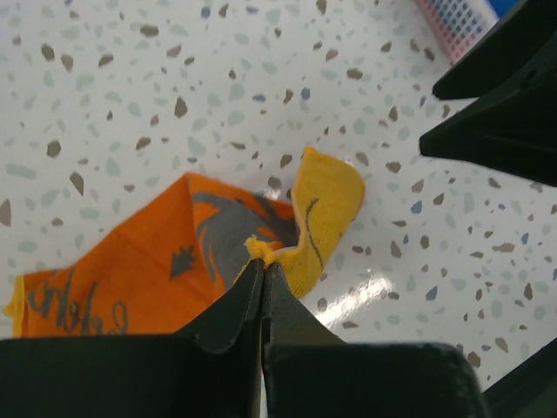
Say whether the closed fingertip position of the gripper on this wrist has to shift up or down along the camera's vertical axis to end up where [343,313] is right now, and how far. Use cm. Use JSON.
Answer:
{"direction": "down", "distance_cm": 8.9}

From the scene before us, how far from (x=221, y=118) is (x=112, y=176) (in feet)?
0.443

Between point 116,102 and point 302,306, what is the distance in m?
0.373

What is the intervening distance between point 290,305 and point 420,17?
499 mm

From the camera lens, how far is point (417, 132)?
0.427 metres

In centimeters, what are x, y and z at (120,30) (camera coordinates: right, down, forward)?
(-19.1, -21.2, 39.1)

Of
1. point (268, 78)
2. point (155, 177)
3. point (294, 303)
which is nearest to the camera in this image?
point (294, 303)

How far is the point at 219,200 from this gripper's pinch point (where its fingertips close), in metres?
0.206

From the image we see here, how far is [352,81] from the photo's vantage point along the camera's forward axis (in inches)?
16.74

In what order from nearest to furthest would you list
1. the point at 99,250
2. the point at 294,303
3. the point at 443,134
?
1. the point at 294,303
2. the point at 443,134
3. the point at 99,250

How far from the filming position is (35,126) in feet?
1.180

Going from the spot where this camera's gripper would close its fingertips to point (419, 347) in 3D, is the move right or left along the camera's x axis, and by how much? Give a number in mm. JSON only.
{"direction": "right", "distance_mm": 22}

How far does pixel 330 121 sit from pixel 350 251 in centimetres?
15.8

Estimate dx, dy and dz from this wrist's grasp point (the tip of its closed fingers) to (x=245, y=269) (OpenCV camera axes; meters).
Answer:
(-0.007, -0.002, -0.018)

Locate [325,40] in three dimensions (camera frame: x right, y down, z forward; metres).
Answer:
(0.052, -0.218, 0.429)

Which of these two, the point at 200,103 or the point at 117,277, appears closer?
the point at 117,277

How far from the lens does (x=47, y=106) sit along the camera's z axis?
365 millimetres

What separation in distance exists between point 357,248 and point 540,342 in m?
0.254

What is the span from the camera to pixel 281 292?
4.12 inches

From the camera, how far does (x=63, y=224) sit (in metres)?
0.348

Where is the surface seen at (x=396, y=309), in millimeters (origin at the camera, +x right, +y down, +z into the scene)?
(128, 112, 386)

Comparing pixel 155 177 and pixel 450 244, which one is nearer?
pixel 155 177

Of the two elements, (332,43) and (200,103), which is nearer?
(200,103)

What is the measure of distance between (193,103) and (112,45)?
0.114 meters

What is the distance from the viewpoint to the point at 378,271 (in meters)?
0.390

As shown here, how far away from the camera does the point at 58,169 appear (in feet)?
1.168

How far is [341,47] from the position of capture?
1.414ft
